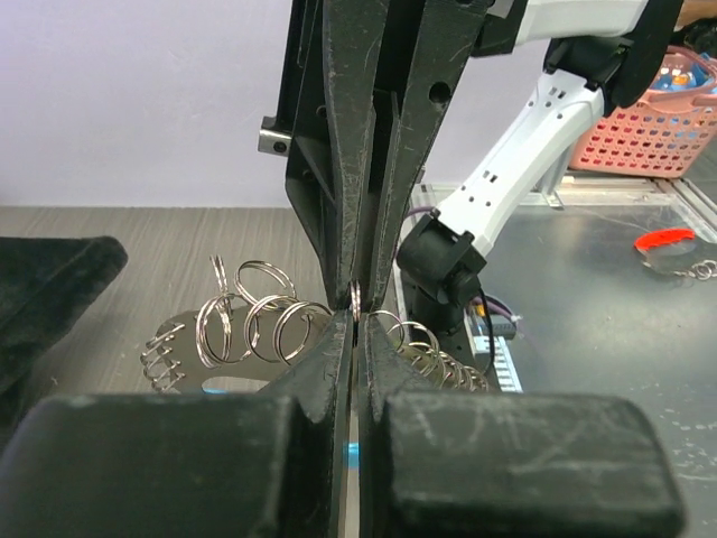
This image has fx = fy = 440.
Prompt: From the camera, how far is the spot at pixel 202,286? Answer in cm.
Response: about 60.3 cm

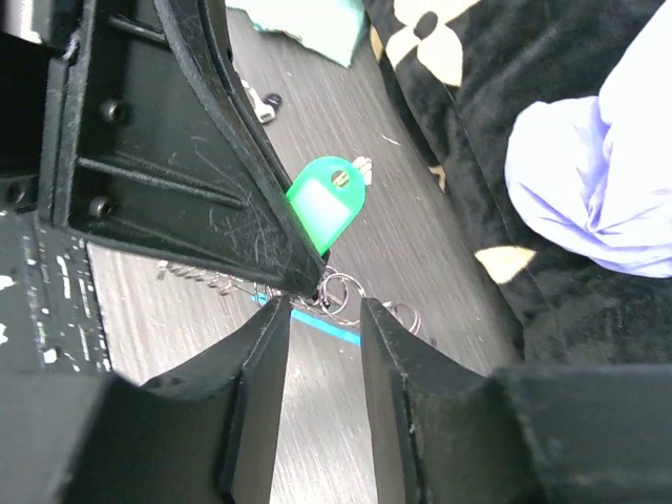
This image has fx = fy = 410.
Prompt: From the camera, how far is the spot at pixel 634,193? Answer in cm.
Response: about 21.3 cm

